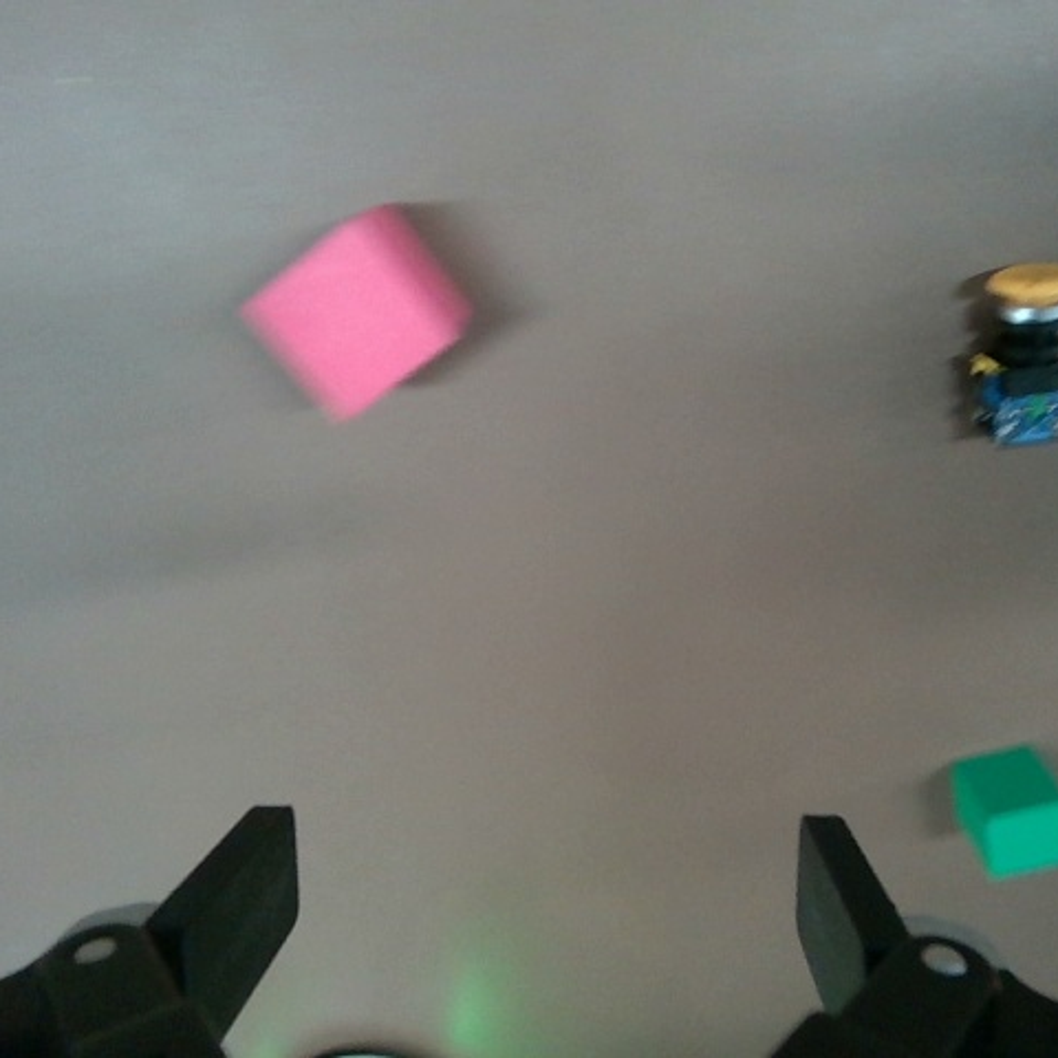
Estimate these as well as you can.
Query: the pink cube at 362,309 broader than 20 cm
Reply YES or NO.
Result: NO
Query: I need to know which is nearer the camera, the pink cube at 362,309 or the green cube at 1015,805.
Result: pink cube
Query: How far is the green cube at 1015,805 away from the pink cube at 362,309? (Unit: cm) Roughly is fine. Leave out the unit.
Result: 44
